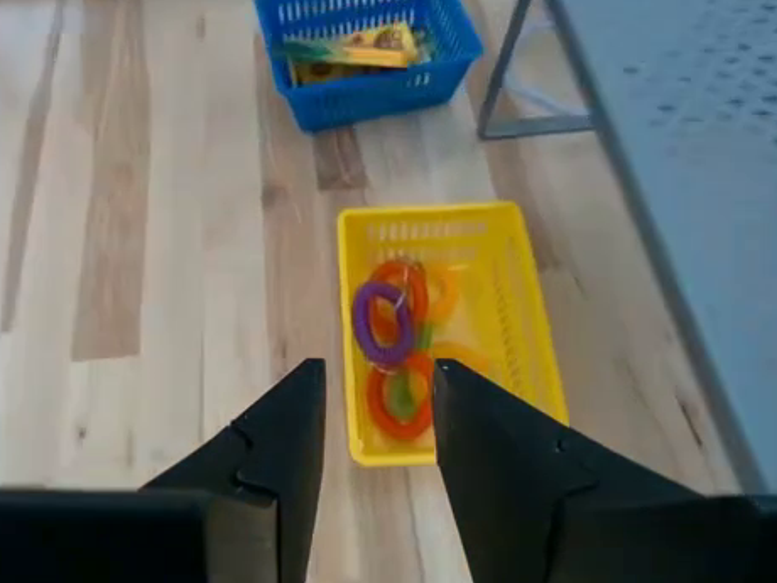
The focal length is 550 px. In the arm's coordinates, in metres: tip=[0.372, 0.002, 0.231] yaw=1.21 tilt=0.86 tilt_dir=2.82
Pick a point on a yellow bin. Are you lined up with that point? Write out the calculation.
Yellow bin: at (529, 320)
Going straight down, the gripper lands at: (363, 517)
Error right in the picture ≈ 0.097 m
Error up in the picture ≈ 0.100 m
Picture right, in the arm's axes = (cos(yaw), sin(yaw)) = (cos(1.21), sin(1.21)) = (0.353, 0.936)
Picture up, in the arm's axes = (-sin(yaw), cos(yaw)) = (-0.936, 0.353)
Move = error right * picture right + error up * picture up = 0.097 * (0.353, 0.936) + 0.100 * (-0.936, 0.353) = (-0.059, 0.126) m
New position = tip + move = (0.372, 0.002) + (-0.059, 0.126) = (0.313, 0.128) m
Distance to move = sqrt((-0.059)^2 + 0.126^2) = 0.139 m
Lined up (within 0.02 m)? 0.139 >= 0.02, so no
